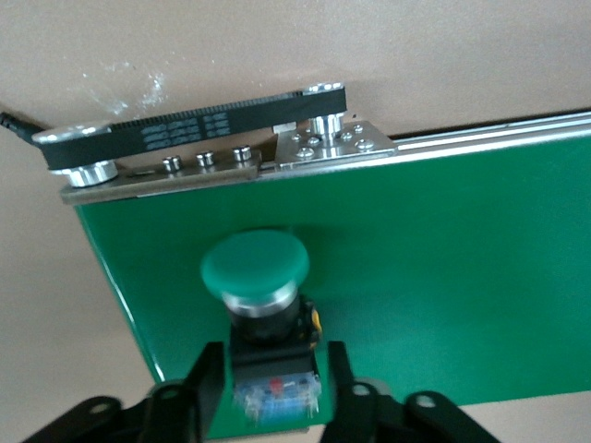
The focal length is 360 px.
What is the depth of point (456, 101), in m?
0.195
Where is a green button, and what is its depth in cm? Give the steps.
Pixel: (251, 263)
Edge pixels: (201, 265), (308, 265)
Span in the image = 308 − 201 = 107 px
Real span ≈ 4.2 cm
Distance from the camera = focal length × real span / span in the image = 360 × 4.2 / 107 = 14.1 cm
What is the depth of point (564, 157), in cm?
14.0
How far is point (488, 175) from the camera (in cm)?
14.2
